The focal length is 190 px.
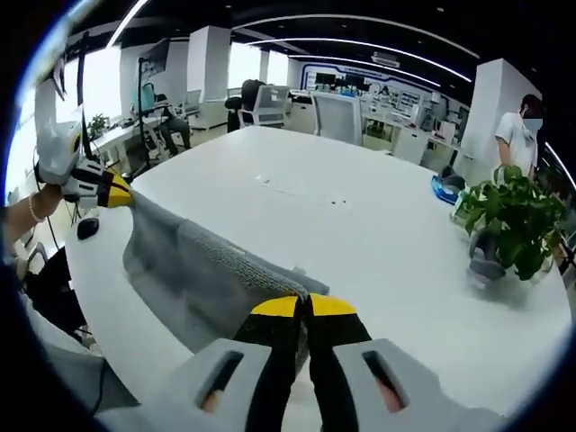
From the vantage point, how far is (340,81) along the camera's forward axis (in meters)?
4.863

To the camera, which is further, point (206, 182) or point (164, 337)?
point (206, 182)

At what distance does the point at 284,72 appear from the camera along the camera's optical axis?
216.97 inches

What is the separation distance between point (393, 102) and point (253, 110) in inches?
229.38

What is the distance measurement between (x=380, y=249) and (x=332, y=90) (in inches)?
243.05

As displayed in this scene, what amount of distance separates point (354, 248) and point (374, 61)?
724.4 cm

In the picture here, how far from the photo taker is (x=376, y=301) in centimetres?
27.0

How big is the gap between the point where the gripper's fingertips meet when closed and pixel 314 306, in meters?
0.037

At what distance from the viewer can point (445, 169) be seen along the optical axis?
62.2 centimetres

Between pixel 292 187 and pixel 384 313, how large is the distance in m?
0.391

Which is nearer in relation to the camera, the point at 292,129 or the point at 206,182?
the point at 206,182

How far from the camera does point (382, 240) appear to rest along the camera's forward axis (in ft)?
1.268

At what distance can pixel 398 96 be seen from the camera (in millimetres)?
5097

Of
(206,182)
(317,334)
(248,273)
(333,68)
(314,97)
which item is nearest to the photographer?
(317,334)

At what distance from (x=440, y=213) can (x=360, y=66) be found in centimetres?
697.4

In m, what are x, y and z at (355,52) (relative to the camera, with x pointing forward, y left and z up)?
(4.664, -1.987, 5.472)

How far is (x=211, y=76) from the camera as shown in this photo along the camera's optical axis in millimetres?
3167

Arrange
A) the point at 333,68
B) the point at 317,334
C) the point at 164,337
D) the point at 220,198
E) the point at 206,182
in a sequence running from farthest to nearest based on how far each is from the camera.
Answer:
the point at 333,68 > the point at 206,182 > the point at 220,198 > the point at 164,337 > the point at 317,334

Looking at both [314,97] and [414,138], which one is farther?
[414,138]

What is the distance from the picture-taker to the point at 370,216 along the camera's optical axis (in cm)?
45.4

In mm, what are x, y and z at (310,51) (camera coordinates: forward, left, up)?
(5147, -488, 5811)

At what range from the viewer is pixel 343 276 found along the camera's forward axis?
309 mm

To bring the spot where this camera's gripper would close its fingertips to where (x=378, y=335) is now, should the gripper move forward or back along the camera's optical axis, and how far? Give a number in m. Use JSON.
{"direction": "forward", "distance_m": 0.093}

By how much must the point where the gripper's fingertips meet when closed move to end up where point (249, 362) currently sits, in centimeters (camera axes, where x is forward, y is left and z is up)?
(-8.1, 2.7, 0.5)

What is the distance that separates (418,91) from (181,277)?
7.588 meters

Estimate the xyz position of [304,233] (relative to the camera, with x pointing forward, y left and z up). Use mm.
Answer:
(387, -14, -46)

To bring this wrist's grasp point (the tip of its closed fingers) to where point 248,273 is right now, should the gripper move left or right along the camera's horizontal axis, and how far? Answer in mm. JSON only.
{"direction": "left", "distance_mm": 47}
